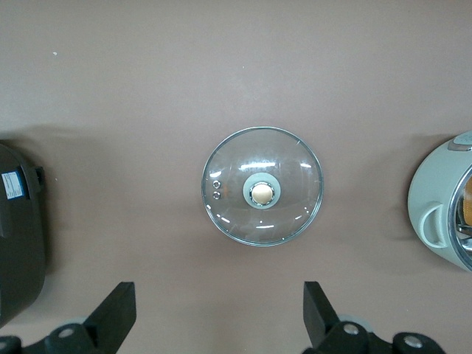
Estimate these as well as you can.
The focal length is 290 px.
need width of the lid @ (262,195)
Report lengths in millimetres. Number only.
237
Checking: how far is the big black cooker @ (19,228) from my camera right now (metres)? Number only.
0.497
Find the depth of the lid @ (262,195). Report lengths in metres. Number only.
0.535
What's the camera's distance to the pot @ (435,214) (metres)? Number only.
0.455
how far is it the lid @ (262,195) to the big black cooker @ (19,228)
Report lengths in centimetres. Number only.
43.4
